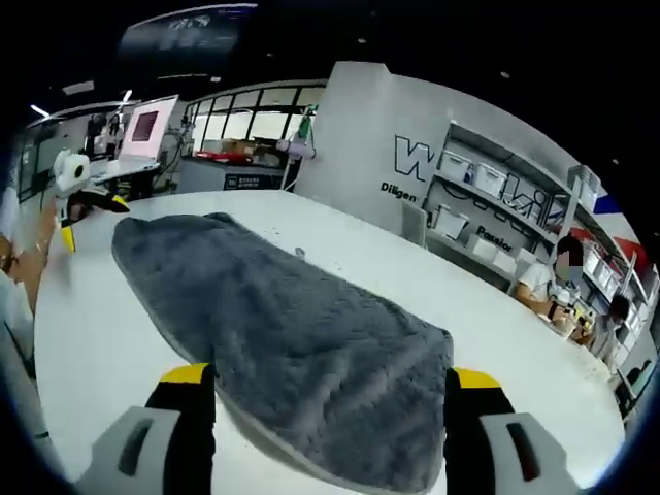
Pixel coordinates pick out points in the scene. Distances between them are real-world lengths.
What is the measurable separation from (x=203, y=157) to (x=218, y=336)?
2.623 m

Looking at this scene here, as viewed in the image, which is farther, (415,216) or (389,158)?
(389,158)

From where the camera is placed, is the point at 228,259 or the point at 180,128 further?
the point at 180,128

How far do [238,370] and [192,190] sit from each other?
2.859m

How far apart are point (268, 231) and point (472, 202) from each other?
95.54 inches

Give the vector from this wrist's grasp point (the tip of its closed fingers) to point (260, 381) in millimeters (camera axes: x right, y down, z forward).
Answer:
(-81, 58, 59)

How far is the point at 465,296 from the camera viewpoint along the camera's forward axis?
0.565 meters

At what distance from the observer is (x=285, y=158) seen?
8.026 feet

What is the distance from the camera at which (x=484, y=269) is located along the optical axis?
2054mm

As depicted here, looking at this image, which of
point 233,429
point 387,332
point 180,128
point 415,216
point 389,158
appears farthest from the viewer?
point 180,128

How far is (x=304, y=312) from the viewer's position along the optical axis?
30.8 centimetres

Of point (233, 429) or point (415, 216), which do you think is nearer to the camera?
point (233, 429)

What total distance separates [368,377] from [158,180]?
475.7cm

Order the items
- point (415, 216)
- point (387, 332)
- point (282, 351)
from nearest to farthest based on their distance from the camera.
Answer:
point (282, 351), point (387, 332), point (415, 216)

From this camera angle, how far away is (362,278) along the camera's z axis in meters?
0.471

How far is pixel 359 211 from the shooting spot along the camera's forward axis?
2667mm

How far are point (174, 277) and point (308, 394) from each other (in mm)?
260

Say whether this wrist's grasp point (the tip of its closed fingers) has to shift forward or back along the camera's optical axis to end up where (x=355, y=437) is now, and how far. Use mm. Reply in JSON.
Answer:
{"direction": "forward", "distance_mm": 31}

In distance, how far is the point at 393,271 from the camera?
561 mm

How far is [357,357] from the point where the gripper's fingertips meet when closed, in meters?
0.141

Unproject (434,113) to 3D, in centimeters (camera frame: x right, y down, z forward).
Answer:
(124.5, -183.3, 190.4)

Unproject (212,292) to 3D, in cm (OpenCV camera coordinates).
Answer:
(-17.0, 3.7, 28.1)

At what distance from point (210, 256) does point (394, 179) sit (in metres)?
2.505

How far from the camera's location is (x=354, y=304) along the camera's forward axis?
1.188ft

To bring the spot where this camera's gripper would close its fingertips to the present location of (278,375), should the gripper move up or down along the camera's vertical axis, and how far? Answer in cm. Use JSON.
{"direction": "down", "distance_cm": 5.7}

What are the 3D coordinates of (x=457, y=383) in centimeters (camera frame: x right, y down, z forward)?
(6.0, 5.5, 7.9)

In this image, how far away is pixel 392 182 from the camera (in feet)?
7.967
